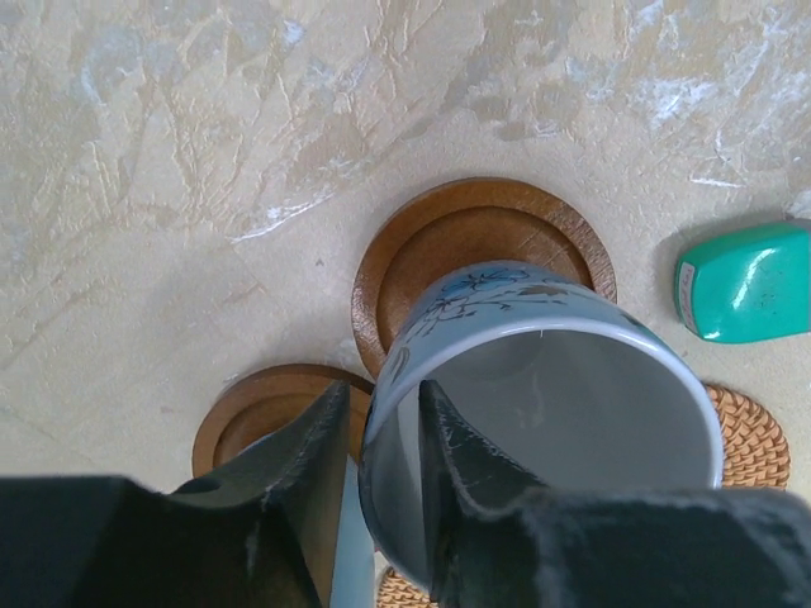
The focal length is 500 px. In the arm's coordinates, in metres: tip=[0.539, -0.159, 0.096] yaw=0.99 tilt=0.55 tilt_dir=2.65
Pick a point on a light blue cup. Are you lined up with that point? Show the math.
Light blue cup: pixel (553, 373)
Spot straight below the gripper: (384, 391)
Error right in the image ~ 0.062 m
Error up in the image ~ -0.012 m, after correcting for the viewing angle (in raw pixels, the point is above the landing spot)
Image right, in the arm's axes = (cos(yaw), sin(yaw)) = (cos(0.99), sin(0.99)) = (0.549, 0.836)
Image up, in the arm's axes = (-sin(yaw), cos(yaw)) = (-0.836, 0.549)
Move = error right * image right + error up * image up = 0.062 * (0.549, 0.836) + (-0.012) * (-0.836, 0.549) = (0.044, 0.045) m
Target = tip + move = (0.539, -0.159) + (0.044, 0.045) = (0.583, -0.114) m
Length of the move = sqrt(0.044**2 + 0.045**2) = 0.063 m
Lined up (within 0.02 m)? 0.063 >= 0.02, so no
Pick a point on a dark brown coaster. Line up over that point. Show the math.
Dark brown coaster: pixel (465, 222)
Spot straight below the gripper: (384, 391)
Error right in the image ~ 0.026 m
Error up in the image ~ 0.044 m
Image right, in the arm's axes = (cos(yaw), sin(yaw)) = (cos(0.99), sin(0.99)) = (0.549, 0.836)
Image up, in the arm's axes = (-sin(yaw), cos(yaw)) = (-0.836, 0.549)
Move = error right * image right + error up * image up = 0.026 * (0.549, 0.836) + 0.044 * (-0.836, 0.549) = (-0.023, 0.046) m
Target = tip + move = (0.539, -0.159) + (-0.023, 0.046) = (0.516, -0.113) m
Length of the move = sqrt((-0.023)**2 + 0.046**2) = 0.051 m
Lined up before the move (within 0.02 m)? 0.051 >= 0.02, so no
